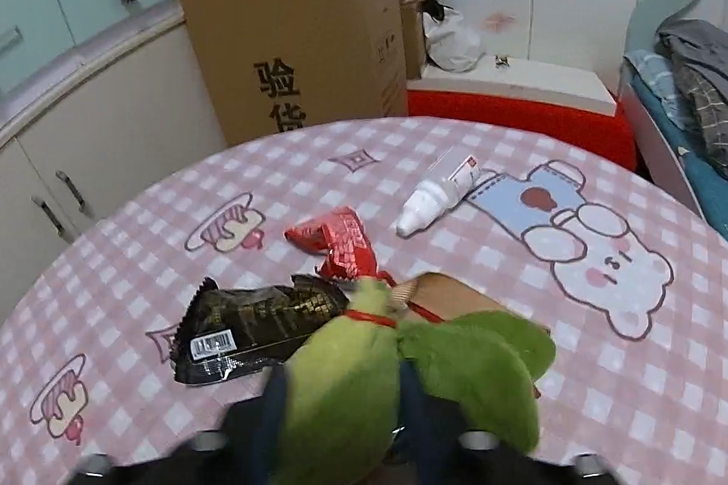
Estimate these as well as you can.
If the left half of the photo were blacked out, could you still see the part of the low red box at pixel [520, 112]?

yes

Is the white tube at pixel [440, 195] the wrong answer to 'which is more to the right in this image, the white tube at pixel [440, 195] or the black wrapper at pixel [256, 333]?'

no

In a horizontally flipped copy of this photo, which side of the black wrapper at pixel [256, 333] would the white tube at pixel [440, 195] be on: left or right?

left

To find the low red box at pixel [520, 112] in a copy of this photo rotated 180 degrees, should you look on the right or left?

left

